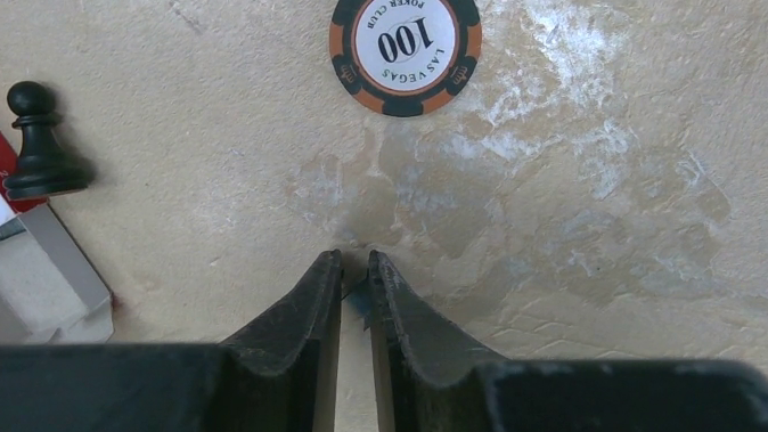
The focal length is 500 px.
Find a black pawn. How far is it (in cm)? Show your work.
Position in the image: (51, 173)
Endpoints: (26, 81), (50, 195)
Span in pixels = sqrt((50 - 26)**2 + (195 - 81)**2) = 116 px
True span ~ 3.3 cm
Depth = focal length * true span / span in pixels = 500 * 3.3 / 116 = 14.2 cm
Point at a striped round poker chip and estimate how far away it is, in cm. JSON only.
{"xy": [407, 31], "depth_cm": 12.8}
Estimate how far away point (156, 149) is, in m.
0.147
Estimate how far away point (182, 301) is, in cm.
16.1
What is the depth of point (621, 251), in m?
0.144
